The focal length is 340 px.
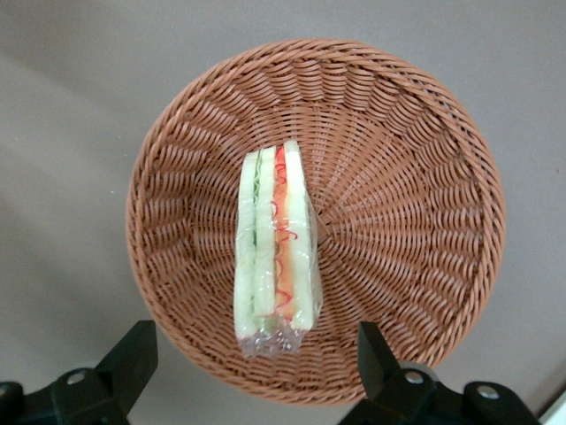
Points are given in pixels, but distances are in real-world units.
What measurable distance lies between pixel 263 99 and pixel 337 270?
0.161m

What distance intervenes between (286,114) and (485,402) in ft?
0.812

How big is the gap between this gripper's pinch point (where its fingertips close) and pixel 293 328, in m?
0.046

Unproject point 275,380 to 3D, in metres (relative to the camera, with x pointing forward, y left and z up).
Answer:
(0.300, 0.009, -0.143)

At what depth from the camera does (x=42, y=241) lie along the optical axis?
34.5 cm

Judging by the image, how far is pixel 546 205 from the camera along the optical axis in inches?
11.77

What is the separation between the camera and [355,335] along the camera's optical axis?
320 millimetres

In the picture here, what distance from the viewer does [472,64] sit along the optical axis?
282 millimetres

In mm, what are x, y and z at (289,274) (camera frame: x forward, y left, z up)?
(214, -3, -35)

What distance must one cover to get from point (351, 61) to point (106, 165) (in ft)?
0.788

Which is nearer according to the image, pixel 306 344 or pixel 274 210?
pixel 274 210

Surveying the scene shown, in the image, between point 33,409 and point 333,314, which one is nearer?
point 33,409

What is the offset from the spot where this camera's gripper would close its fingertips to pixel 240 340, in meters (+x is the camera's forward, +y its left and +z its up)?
(0.039, 0.014, -0.020)

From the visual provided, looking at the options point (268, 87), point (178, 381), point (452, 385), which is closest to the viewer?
point (268, 87)

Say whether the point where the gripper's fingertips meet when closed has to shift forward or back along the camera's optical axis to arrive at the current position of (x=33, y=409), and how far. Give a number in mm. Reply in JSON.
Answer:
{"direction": "back", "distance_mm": 66}

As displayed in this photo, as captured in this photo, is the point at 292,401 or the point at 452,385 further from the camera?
the point at 452,385

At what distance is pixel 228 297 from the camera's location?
1.070ft

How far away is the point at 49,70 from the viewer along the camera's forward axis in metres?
0.312

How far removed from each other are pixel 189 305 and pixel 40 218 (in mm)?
181

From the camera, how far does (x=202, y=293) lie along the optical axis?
32.1 centimetres

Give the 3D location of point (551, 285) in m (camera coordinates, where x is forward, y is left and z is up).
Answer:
(0.312, -0.243, -0.062)

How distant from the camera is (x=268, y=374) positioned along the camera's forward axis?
303 mm

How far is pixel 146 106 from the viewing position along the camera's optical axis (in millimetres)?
311

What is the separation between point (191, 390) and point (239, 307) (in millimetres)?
214

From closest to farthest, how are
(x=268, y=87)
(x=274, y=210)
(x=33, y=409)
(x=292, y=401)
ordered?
(x=33, y=409) → (x=274, y=210) → (x=268, y=87) → (x=292, y=401)

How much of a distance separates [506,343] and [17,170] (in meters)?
0.501

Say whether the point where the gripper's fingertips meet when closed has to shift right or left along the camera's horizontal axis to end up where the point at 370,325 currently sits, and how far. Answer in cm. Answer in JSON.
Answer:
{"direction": "right", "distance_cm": 4.7}
